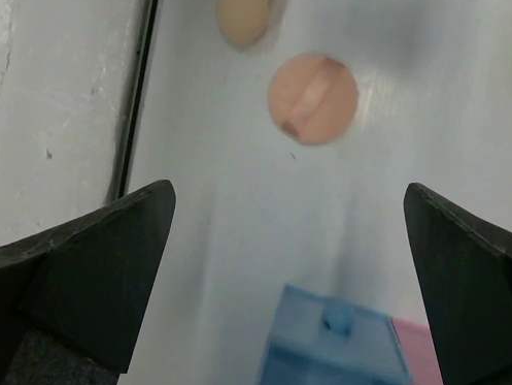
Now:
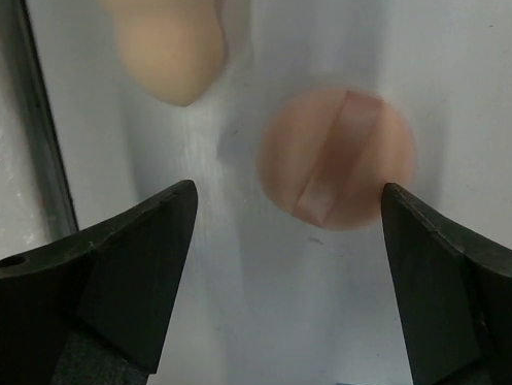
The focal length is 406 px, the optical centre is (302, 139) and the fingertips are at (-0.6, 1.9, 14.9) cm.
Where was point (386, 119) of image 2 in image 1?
[344, 73]
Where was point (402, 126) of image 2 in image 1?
[351, 81]
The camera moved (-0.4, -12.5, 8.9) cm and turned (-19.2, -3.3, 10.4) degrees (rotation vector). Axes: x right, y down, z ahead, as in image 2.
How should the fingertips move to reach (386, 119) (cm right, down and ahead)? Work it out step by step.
In image 1: (344, 73)
Lens distortion: small
With the camera's turn undone = (344, 73) rotated by (19.2, 3.3, -10.4) degrees = (347, -91)
Disparity in y = -91 - 119 = -210 px
Pixels from centre = -91 - 139 = -230 px
Depth = (focal length × move down - pixels from centre × move ahead) / disparity = (406 × (-12.5) - (-230) × 8.9) / (-210) = (-5075 - (-2047)) / (-210) = -3028 / (-210) = 14.4 cm
Right of the camera = (x - centre x) × depth / focal length = (386 - 302) × 14.4 / 406 = 3.0 cm
Down from the camera = (y - centre y) × depth / focal length = (119 - 139) × 14.4 / 406 = -0.7 cm
Offset = (right, down, depth) - fingertips = (3.0, -0.7, 14.4) - (-0.6, 1.9, 14.9) = (3.6, -2.6, -0.5) cm
Between the fingers? no
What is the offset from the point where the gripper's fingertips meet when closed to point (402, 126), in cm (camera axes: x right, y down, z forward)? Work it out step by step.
In image 1: (351, 81)
Lens distortion: small
With the camera's turn undone = (351, 81) rotated by (19.2, 3.3, -10.4) degrees = (356, -83)
Disparity in y = -83 - 126 = -209 px
Pixels from centre = -83 - 139 = -222 px
Depth = (focal length × move down - pixels from centre × move ahead) / disparity = (406 × (-12.5) - (-222) × 8.9) / (-209) = (-5075 - (-1975.8)) / (-209) = -3099.2 / (-209) = 14.8 cm
Right of the camera = (x - centre x) × depth / focal length = (402 - 302) × 14.8 / 406 = 3.6 cm
Down from the camera = (y - centre y) × depth / focal length = (126 - 139) × 14.8 / 406 = -0.5 cm
Offset = (right, down, depth) - fingertips = (3.6, -0.5, 14.8) - (-0.6, 1.9, 14.9) = (4.2, -2.4, -0.1) cm
Between the fingers? no
